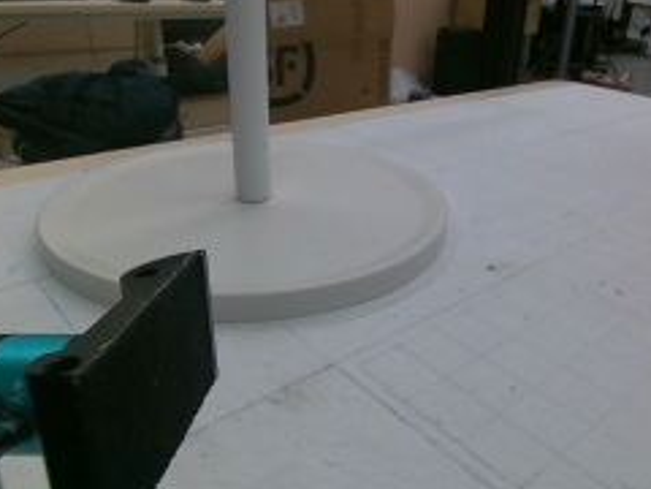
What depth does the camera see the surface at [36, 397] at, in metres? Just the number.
0.068
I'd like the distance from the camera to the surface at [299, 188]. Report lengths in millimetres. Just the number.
344
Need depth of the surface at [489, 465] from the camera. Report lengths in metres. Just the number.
0.170
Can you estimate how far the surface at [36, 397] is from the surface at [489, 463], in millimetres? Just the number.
139
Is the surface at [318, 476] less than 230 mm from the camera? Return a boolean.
True
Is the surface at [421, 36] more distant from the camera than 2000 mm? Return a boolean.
True
